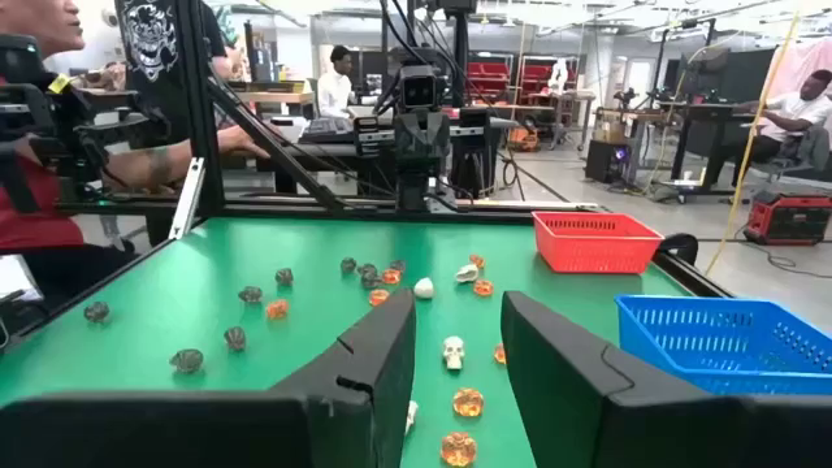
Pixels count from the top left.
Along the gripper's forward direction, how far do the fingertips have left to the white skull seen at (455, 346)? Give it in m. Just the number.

0.253

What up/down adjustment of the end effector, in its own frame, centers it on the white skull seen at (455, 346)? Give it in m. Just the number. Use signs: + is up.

-0.191

